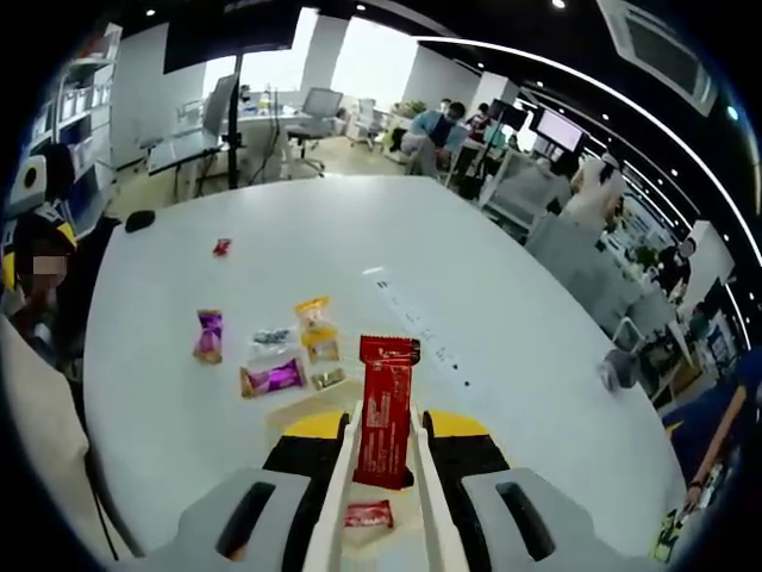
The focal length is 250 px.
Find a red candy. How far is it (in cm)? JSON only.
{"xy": [389, 358], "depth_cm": 14.7}
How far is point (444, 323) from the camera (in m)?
0.440
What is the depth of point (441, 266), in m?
0.559
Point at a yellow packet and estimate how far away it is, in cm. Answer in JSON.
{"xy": [318, 330], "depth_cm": 34.8}
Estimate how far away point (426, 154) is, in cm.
192.4
